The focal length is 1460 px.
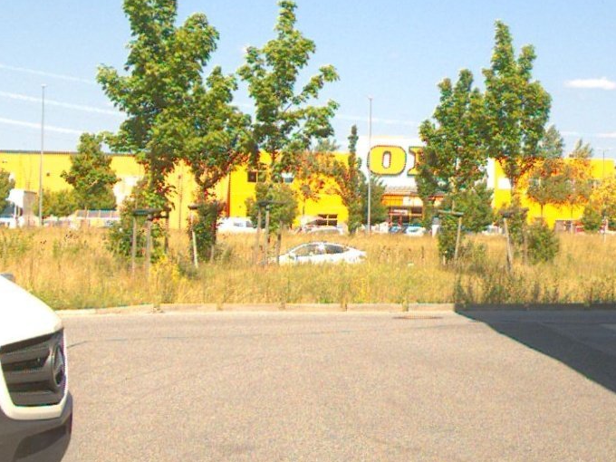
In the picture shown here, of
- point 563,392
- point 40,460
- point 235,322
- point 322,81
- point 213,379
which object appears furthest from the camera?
point 322,81

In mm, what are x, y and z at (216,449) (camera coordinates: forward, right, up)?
(9869, -607, -1390)

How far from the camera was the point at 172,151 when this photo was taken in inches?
1197

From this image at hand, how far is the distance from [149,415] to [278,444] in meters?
2.01

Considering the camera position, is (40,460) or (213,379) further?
(213,379)

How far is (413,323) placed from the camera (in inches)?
879

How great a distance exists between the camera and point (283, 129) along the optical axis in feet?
113

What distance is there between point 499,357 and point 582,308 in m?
10.2

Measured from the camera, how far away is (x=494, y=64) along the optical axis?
32.7 m

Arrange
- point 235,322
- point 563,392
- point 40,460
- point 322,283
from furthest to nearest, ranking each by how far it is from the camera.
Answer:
point 322,283 → point 235,322 → point 563,392 → point 40,460

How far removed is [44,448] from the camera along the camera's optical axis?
702 centimetres

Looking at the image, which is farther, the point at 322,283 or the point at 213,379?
the point at 322,283

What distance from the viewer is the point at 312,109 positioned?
3397cm

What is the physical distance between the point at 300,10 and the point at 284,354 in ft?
60.5

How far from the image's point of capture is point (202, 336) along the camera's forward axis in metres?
20.6

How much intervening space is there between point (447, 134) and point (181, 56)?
35.7 ft

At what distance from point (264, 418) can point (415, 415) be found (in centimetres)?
121

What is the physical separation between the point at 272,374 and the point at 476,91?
2493 centimetres

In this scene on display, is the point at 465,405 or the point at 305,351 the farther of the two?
the point at 305,351

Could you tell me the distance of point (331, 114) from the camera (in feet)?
112

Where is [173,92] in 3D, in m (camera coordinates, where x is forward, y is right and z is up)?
(30.20, -2.74, 2.70)

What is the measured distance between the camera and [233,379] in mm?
14418

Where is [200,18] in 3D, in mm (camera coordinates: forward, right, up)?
(31372, -2285, 4311)
